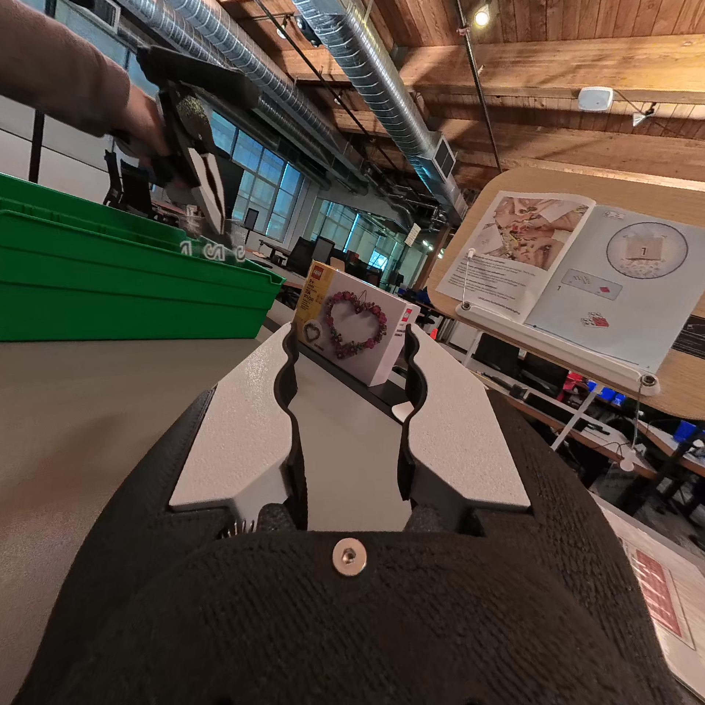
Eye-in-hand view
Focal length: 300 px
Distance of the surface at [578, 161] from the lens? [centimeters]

about 356.5 centimeters

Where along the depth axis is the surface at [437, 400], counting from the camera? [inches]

about 3.5 inches

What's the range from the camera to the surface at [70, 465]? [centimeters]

about 16.3 centimeters

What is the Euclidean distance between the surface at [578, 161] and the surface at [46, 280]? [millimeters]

about 4996 millimeters

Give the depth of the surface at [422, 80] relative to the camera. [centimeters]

about 332.5 centimeters

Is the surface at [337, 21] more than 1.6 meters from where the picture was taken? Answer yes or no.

yes

